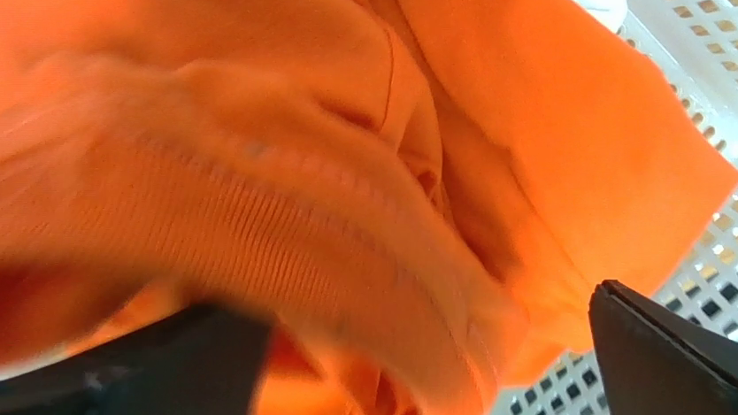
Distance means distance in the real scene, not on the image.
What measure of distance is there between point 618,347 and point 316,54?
92 mm

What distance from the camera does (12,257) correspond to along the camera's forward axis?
9.3cm

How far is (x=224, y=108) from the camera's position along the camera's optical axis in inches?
4.19

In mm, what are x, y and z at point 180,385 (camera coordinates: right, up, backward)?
(-32, -31, -102)

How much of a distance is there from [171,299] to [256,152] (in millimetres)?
30

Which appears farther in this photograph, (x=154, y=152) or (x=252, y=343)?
(x=252, y=343)

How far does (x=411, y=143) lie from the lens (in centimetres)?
14.6

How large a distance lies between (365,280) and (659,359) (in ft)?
0.188

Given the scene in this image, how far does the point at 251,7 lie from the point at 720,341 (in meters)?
0.111

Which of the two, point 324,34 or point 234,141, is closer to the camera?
point 234,141

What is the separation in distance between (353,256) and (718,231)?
0.214 meters

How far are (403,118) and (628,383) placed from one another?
0.254 feet

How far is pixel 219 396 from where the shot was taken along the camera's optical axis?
11.9cm

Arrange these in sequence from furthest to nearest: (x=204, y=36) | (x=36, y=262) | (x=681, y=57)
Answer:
(x=681, y=57)
(x=204, y=36)
(x=36, y=262)

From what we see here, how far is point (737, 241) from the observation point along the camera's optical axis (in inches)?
9.41

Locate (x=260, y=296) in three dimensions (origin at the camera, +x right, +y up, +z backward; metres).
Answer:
(-0.019, -0.016, -0.106)

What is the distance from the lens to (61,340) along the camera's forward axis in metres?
0.102

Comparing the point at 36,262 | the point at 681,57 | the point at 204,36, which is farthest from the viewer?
the point at 681,57

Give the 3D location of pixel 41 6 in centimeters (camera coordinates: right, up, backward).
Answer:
(-6.7, 4.1, -12.6)

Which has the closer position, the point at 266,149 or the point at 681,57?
the point at 266,149

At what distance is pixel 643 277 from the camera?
179mm

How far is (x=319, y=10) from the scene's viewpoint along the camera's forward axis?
0.125 metres

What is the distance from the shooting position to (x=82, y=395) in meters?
0.078
